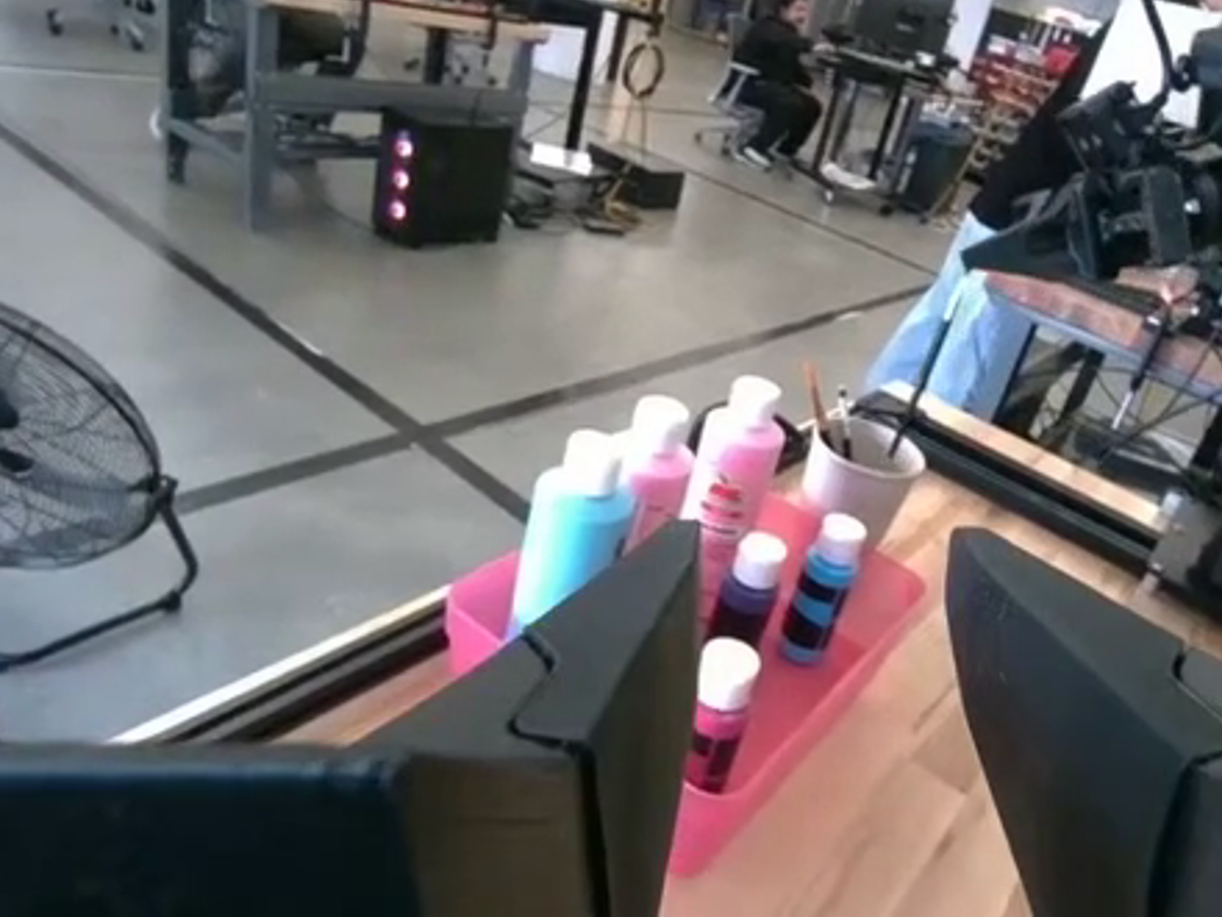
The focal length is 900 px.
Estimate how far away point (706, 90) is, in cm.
576.1
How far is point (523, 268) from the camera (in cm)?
366.6
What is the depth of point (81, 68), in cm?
444.5
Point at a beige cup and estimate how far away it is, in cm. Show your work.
Location: (856, 487)
Endpoints: (813, 445), (903, 500)
Apparent span = sqrt((903 - 813)^2 + (500 - 445)^2) = 105 px
Physical span ≈ 7.4 cm
Distance = focal length * physical span / apparent span = 900 * 7.4 / 105 = 63.4 cm
